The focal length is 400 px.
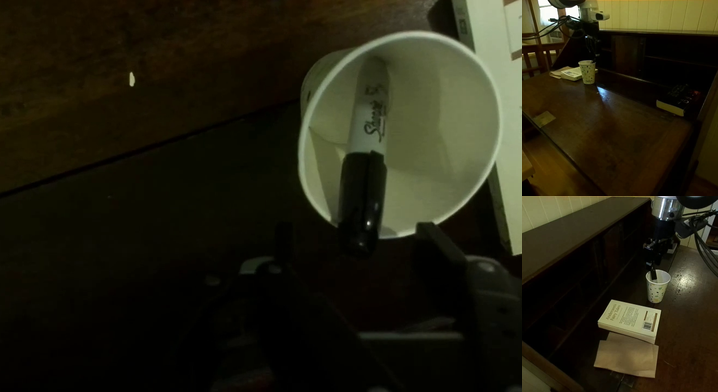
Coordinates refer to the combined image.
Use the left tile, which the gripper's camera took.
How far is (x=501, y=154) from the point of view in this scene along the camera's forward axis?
267 millimetres

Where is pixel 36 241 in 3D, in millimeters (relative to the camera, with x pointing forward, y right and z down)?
(311, -169, 34)

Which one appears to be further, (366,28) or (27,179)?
(27,179)

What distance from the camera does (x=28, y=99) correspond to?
27.2 centimetres

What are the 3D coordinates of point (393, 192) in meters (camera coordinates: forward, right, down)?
(0.208, 0.070, -0.002)

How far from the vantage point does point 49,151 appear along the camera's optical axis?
0.285 meters

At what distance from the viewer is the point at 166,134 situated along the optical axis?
0.920 feet

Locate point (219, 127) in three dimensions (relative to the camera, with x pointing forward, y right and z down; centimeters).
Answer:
(27.7, -2.8, -4.7)

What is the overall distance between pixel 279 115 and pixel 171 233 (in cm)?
12.3

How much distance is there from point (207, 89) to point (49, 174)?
128 mm

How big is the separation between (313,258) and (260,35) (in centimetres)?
17.2

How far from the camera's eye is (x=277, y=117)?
0.901ft

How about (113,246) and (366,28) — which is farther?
(113,246)

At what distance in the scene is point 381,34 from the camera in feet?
0.845

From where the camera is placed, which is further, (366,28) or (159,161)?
(159,161)

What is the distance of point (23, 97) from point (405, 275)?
0.313 meters

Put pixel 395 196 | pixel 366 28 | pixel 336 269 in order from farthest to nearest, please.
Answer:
pixel 336 269 → pixel 366 28 → pixel 395 196

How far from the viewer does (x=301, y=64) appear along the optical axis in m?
0.263

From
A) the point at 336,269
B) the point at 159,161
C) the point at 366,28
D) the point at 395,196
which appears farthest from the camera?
the point at 336,269

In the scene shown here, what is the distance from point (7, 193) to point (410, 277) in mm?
317

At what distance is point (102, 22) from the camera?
0.835ft

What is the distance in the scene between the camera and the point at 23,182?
0.964 feet

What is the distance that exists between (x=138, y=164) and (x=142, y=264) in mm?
84
